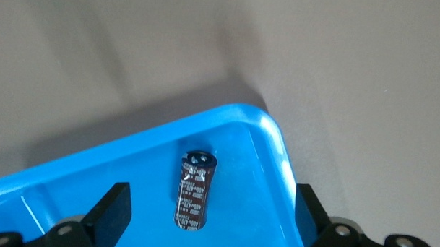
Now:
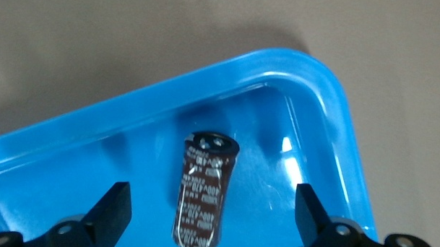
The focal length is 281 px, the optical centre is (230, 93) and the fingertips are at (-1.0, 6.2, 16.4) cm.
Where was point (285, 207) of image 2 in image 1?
[251, 201]
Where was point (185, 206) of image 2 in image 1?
[182, 200]
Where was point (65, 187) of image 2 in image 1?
[100, 189]
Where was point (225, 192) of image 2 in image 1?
[207, 191]
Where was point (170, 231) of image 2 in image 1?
[172, 216]
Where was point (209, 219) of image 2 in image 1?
[198, 208]
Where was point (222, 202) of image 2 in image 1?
[206, 197]
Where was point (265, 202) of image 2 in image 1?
[237, 197]
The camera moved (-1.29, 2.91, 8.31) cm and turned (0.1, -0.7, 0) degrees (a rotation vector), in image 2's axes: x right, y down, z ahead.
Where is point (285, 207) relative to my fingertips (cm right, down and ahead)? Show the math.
Same point in image 1: (251, 201)
Lens distortion: small
Without the rotation = (251, 201) rotated by (-0.1, 0.7, 0) degrees = (254, 202)
Disparity in x = 254 - 285 = -31 px
Pixels from centre = 254 - 230 = 24 px
Depth = (focal length · move right - pixels from centre · move ahead) / disparity = (281 · (-1.29) - 24 · 8.31) / (-31) = (-362.49 - 199.44) / (-31) = -561.93 / (-31) = 18.1 cm
Right of the camera = (x - centre x) · depth / focal length = (285 - 230) · 18.1 / 281 = 3.5 cm
Down from the camera = (y - centre y) · depth / focal length = (207 - 93) · 18.1 / 281 = 7.3 cm
Offset = (right, down, depth) - fingertips = (3.5, 7.3, 18.1) - (-1.0, 6.2, 16.4) = (4.5, 1.1, 1.7) cm
Would closing now pinch that exact spot? no
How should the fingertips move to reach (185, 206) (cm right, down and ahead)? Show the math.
Same point in image 1: (182, 200)
Lens distortion: small
Without the rotation = (182, 200) rotated by (-0.1, 0.7, 0) degrees = (185, 200)
Disparity in y = 200 - 206 = -6 px, too small to triangulate
Depth ≈ 14.7 cm
Right of the camera = (x - centre x) · depth / focal length = (185 - 230) · 14.7 / 281 = -2.4 cm
Down from the camera = (y - centre y) · depth / focal length = (206 - 93) · 14.7 / 281 = 5.9 cm
Offset = (right, down, depth) - fingertips = (-2.4, 5.9, 14.7) - (-1.0, 6.2, 16.4) = (-1.4, -0.3, -1.7) cm
Would closing now pinch that exact spot? yes
